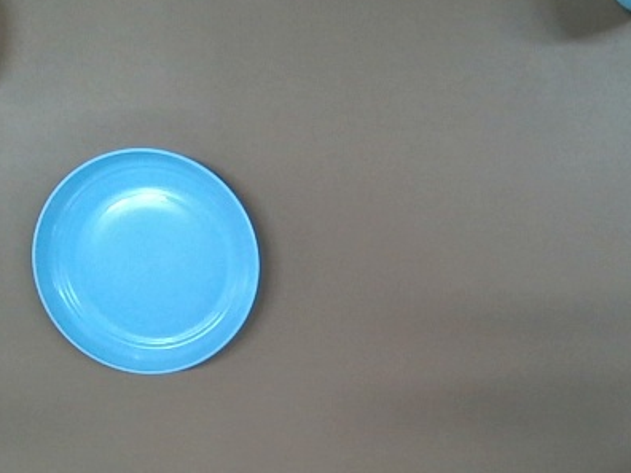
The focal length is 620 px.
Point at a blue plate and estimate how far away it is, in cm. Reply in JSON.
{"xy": [145, 260], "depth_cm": 55.4}
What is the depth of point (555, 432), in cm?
58.9
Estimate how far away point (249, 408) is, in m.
0.587
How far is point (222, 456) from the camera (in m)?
0.598
